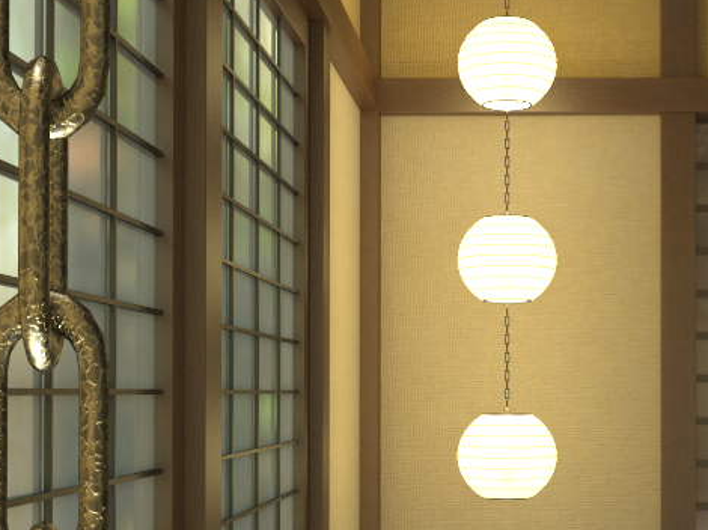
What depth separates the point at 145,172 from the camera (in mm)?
2536

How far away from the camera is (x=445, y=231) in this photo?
18.3 feet

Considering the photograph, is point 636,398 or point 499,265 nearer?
point 499,265

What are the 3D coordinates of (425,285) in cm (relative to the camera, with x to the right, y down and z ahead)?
(30, 8, 556)

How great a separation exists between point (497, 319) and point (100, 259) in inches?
134

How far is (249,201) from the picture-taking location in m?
3.45

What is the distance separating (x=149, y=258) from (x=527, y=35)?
8.42 ft

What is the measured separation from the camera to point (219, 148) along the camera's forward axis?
9.24 feet

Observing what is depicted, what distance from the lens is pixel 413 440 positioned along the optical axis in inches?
217

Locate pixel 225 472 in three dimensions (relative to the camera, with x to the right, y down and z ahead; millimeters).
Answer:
(-298, 482, 3131)

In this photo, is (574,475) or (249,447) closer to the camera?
(249,447)

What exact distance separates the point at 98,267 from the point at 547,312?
346 cm

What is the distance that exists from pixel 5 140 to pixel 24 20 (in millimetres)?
193

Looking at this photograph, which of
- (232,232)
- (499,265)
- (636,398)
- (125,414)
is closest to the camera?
(125,414)

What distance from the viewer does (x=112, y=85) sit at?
234 cm

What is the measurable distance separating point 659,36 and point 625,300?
110 centimetres

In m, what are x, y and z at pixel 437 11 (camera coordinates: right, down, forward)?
(0.35, -1.05, 5.66)

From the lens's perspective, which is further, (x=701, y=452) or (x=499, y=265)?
(x=701, y=452)

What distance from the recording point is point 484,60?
4776 mm

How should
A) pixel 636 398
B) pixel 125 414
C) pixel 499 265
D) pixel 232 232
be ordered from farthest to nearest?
pixel 636 398
pixel 499 265
pixel 232 232
pixel 125 414

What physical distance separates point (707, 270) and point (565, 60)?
3.47 ft

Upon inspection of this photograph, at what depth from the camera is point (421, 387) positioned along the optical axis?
18.1 ft

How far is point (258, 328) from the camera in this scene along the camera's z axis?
3.49m
